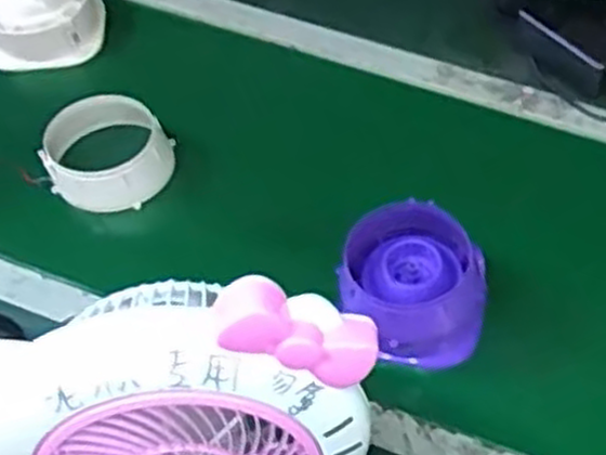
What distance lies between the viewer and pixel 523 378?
822 millimetres

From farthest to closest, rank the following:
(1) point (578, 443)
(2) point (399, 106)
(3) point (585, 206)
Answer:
(2) point (399, 106) → (3) point (585, 206) → (1) point (578, 443)

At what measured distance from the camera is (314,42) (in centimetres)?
100.5

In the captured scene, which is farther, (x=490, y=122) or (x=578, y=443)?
(x=490, y=122)

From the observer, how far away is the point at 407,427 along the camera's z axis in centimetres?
69.4

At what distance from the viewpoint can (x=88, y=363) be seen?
500mm

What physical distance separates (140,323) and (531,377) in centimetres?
47.4

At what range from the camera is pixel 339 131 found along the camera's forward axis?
0.96m

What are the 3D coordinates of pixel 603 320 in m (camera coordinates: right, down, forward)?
(0.320, 0.097, 0.819)

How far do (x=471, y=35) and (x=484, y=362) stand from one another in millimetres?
404

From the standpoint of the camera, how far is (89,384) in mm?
498

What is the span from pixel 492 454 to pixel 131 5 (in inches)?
28.73

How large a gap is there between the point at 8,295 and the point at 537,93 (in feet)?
1.97

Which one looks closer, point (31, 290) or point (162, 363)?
point (162, 363)

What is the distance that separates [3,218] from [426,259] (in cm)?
46.0

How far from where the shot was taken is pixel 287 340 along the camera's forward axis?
0.49m

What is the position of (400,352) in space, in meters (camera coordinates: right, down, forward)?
(0.092, 0.116, 0.738)

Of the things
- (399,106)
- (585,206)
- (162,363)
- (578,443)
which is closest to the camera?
(162,363)

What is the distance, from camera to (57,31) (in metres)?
1.01

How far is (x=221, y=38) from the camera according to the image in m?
1.01

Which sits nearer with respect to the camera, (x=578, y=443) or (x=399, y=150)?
(x=578, y=443)

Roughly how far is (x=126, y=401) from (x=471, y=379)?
1.450 feet

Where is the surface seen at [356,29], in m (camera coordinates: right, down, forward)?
(0.072, -0.240, 1.041)
